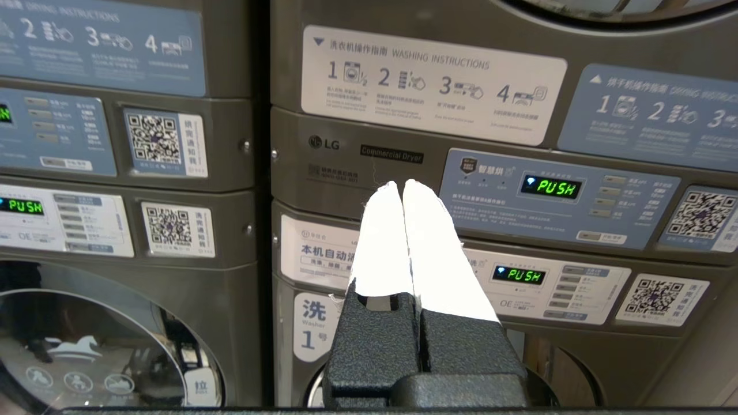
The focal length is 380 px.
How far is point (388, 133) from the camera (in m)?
0.443
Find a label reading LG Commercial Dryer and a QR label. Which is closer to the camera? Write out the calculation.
Label reading LG Commercial Dryer: pixel (436, 87), depth ≈ 41.4 cm
QR label: pixel (177, 223), depth ≈ 54.9 cm
Depths: 41.4 < 54.9
Closer: label reading LG Commercial Dryer
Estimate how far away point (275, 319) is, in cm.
62.9
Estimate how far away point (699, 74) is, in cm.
38.9
